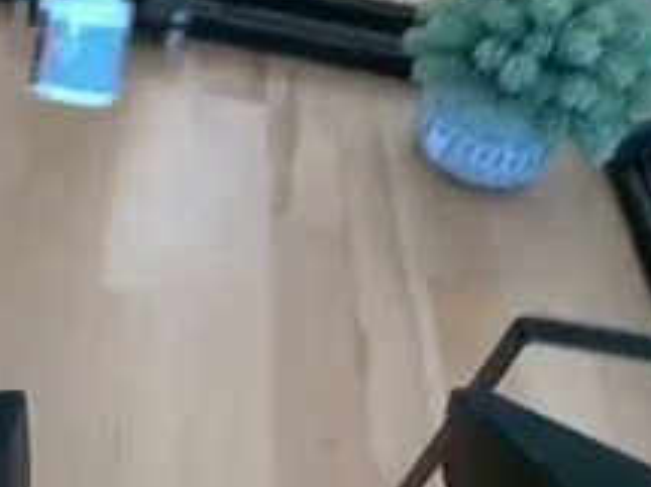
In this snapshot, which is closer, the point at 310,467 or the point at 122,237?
the point at 310,467

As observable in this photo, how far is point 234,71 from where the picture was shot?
2.247 ft

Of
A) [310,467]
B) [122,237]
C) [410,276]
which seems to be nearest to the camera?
[310,467]

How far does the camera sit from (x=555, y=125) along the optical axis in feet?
1.975

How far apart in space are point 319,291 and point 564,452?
18.33 inches

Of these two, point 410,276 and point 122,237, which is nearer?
point 122,237

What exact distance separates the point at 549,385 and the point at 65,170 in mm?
297

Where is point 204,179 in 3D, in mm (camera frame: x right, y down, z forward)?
(-75, -38, 595)

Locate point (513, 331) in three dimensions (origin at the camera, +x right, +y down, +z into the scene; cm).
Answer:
(5.7, 2.8, 32.3)

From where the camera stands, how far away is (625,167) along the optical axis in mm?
715

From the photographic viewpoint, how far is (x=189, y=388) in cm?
48.1

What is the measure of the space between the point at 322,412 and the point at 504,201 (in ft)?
0.772

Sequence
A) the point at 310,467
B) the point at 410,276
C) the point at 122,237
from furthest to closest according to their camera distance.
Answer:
1. the point at 410,276
2. the point at 122,237
3. the point at 310,467

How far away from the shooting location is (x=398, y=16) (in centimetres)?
75.4

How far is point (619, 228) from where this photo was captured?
26.90 inches

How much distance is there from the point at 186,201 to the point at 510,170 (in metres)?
0.207

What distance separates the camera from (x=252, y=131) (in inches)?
25.23

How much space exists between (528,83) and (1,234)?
307mm

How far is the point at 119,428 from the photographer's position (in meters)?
0.452

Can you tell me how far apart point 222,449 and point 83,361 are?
0.081 meters

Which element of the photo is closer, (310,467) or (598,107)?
(310,467)

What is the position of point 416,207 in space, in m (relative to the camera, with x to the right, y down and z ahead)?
(0.054, -0.022, 0.637)

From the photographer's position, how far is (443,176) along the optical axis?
2.194 feet
